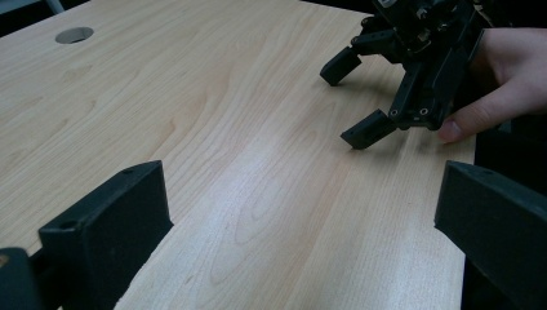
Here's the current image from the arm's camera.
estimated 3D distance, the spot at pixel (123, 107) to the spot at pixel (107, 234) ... 26 cm.
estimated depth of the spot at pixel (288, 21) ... 42 cm.
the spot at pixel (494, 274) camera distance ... 7 cm.
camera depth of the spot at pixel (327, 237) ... 19 cm.
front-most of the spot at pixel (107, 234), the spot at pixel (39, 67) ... The spot at pixel (107, 234).
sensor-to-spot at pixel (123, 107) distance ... 29 cm.
